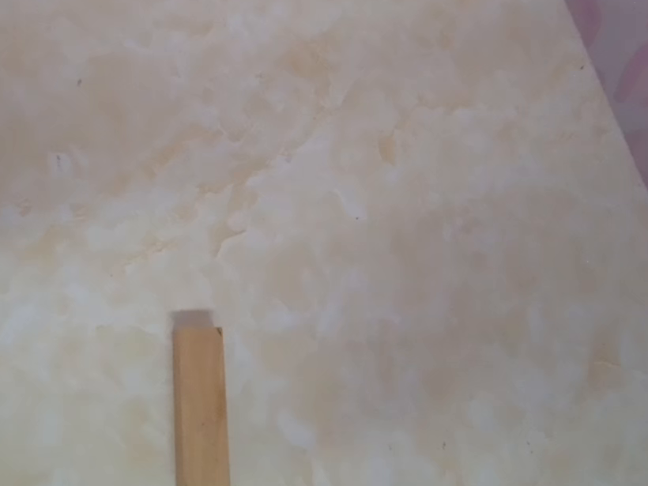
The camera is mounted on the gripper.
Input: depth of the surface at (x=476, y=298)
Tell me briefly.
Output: 15.7 inches or so.
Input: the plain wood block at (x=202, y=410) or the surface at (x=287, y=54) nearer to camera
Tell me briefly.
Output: The plain wood block at (x=202, y=410) is nearer the lens.
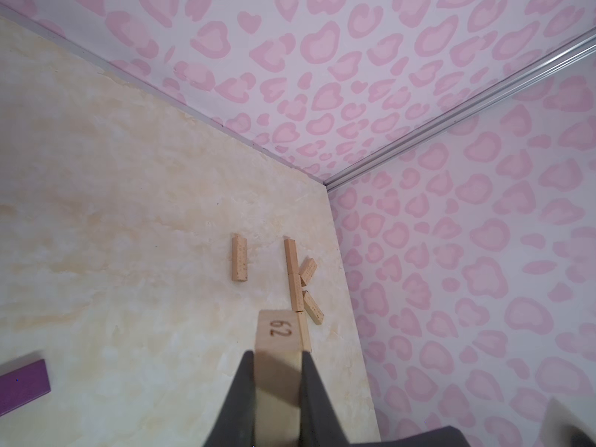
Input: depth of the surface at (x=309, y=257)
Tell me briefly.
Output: 25.2 inches or so.
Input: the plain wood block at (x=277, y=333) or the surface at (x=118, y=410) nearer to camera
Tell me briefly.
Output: The plain wood block at (x=277, y=333) is nearer the lens.
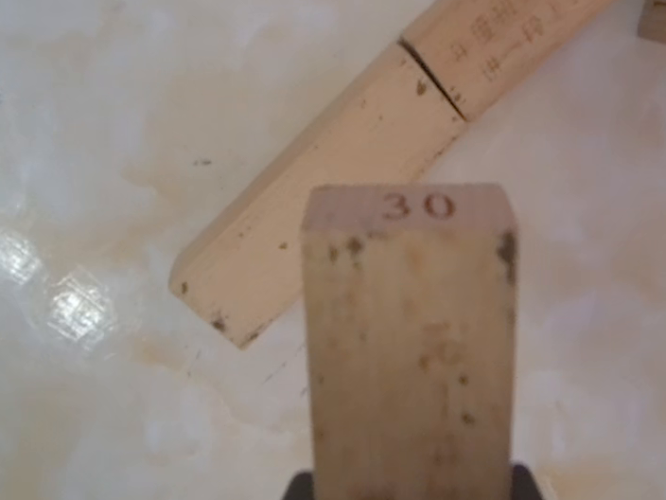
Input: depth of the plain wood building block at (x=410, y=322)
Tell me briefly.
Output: 2.9 inches or so.
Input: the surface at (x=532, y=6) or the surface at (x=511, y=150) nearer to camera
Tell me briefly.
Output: The surface at (x=532, y=6) is nearer the lens.
